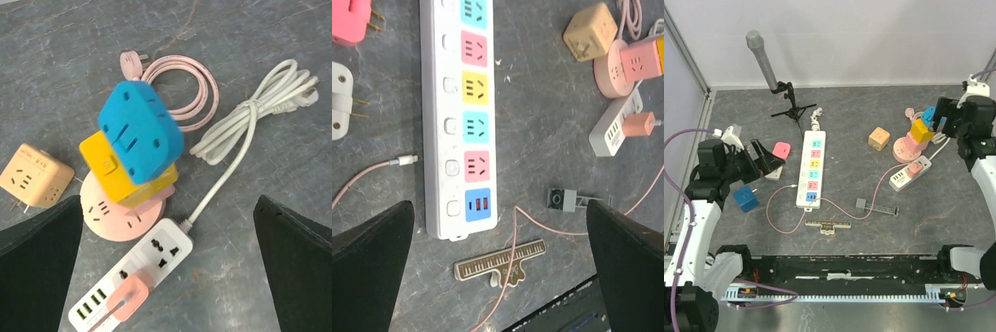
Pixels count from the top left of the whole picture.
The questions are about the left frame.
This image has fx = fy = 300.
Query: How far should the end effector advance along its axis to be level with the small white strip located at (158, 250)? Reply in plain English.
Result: To be level with the small white strip located at (158, 250), the gripper must still advance 5.6 cm.
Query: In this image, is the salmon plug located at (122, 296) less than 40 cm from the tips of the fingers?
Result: yes
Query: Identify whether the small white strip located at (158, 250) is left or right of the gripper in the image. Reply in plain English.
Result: To reach the small white strip located at (158, 250), the hand has to go left.
